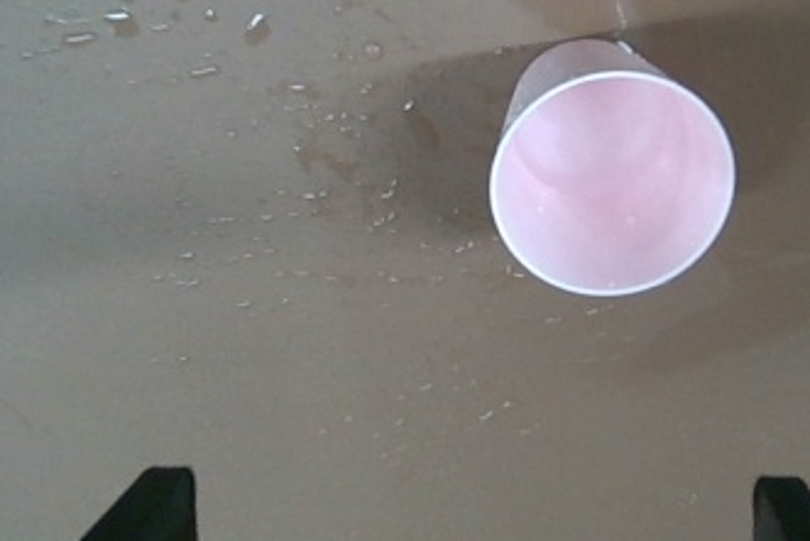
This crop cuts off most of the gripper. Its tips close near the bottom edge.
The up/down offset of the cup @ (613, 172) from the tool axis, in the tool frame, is 1.6 in up.
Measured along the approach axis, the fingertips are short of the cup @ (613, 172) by 8.8 in.
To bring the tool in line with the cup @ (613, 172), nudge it right.
